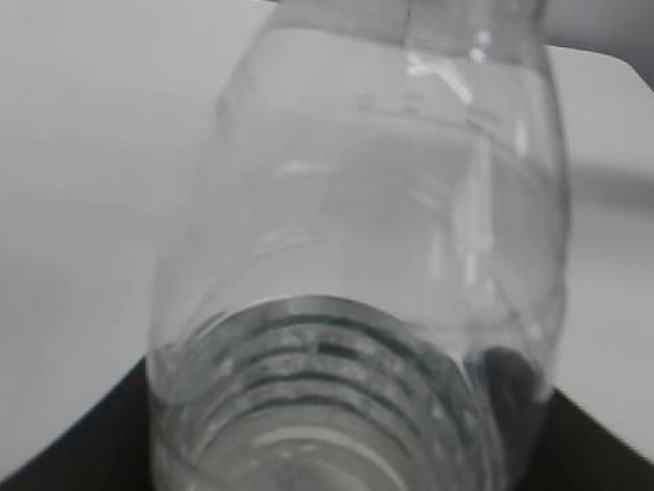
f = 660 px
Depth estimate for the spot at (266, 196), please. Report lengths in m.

Approx. 0.336m.

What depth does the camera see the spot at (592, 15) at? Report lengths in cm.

Approx. 64.4cm.

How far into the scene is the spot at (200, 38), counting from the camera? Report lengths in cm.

Approx. 54.7cm.

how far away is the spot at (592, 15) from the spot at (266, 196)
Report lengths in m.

Approx. 0.467m.

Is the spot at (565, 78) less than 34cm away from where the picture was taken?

No.

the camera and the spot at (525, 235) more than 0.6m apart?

No.

